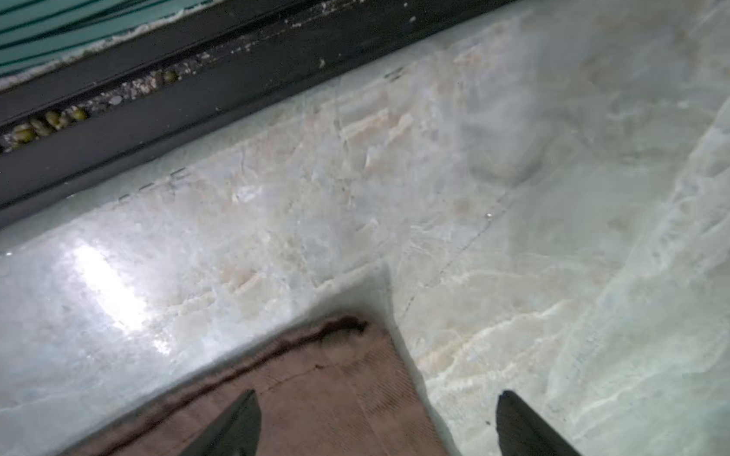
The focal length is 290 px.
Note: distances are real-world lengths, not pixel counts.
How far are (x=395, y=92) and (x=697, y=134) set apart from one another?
0.140 metres

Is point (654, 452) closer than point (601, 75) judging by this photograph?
No

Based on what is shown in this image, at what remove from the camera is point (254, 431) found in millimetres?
89

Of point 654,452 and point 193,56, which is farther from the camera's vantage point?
point 654,452

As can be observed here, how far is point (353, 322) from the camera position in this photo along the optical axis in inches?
4.76

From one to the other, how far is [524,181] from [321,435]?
14.0cm

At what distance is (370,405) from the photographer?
0.133 metres

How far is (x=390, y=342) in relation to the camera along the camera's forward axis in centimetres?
12.6

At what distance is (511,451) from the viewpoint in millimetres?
81

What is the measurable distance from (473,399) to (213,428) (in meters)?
0.124

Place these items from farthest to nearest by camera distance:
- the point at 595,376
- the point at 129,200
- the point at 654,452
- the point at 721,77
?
the point at 654,452 > the point at 595,376 > the point at 721,77 > the point at 129,200

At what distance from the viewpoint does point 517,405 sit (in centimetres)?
8.0

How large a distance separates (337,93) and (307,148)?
20 mm

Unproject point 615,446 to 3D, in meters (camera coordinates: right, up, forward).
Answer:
(0.164, -0.133, 0.178)

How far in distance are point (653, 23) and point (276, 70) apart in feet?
0.505

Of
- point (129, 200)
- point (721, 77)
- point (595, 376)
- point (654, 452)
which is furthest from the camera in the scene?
point (654, 452)

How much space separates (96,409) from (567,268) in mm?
206

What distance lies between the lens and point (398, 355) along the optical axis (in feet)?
0.421

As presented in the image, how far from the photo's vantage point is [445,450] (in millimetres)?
151

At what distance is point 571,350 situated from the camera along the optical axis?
0.487 feet

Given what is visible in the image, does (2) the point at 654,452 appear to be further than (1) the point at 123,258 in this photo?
Yes

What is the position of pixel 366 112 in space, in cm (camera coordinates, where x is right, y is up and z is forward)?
(0.1, 3.7, 10.2)

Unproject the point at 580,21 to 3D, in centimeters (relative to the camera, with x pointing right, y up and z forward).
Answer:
(7.8, 7.0, 10.4)
